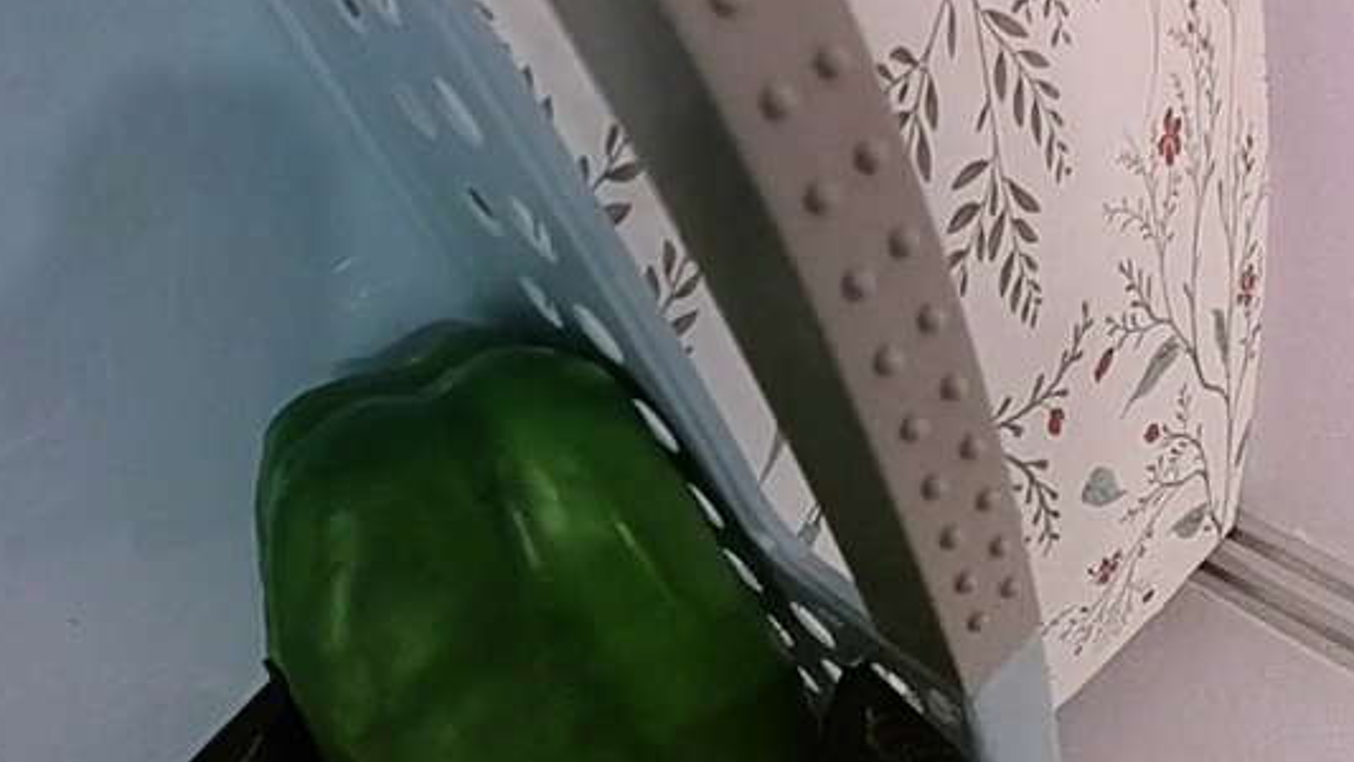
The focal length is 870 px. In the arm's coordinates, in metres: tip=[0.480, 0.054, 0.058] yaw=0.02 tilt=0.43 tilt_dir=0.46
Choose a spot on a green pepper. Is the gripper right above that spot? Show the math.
Green pepper: at (544, 689)
Spot straight below the gripper: (568, 712)
Gap right in the image ≈ -0.007 m
Gap up in the image ≈ 0.014 m
Image right, in the arm's axes = (cos(yaw), sin(yaw)) = (cos(0.02), sin(0.02)) = (1.000, 0.020)
Image up, in the arm's axes = (-sin(yaw), cos(yaw)) = (-0.020, 1.000)
Move = gap right × image right + gap up × image up = -0.007 × (1.000, 0.020) + 0.014 × (-0.020, 1.000) = (-0.007, 0.014) m
Goal = tip + move = (0.480, 0.054) + (-0.007, 0.014) = (0.473, 0.068) m
Length of the move = √((-0.007)² + 0.014²) = 0.016 m
Lined up (within 0.02 m)? 0.016 < 0.02, so yes
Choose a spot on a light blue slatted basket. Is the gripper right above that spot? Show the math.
Light blue slatted basket: at (138, 118)
Spot straight below the gripper: (568, 712)
Gap right in the image ≈ -0.040 m
Gap up in the image ≈ 0.068 m
Image right, in the arm's axes = (cos(yaw), sin(yaw)) = (cos(0.02), sin(0.02)) = (1.000, 0.020)
Image up, in the arm's axes = (-sin(yaw), cos(yaw)) = (-0.020, 1.000)
Move = gap right × image right + gap up × image up = -0.040 × (1.000, 0.020) + 0.068 × (-0.020, 1.000) = (-0.041, 0.067) m
Goal = tip + move = (0.480, 0.054) + (-0.041, 0.067) = (0.439, 0.121) m
Length of the move = √((-0.041)² + 0.067²) = 0.079 m
Lined up (within 0.02 m)? 0.079 ≥ 0.02, so no
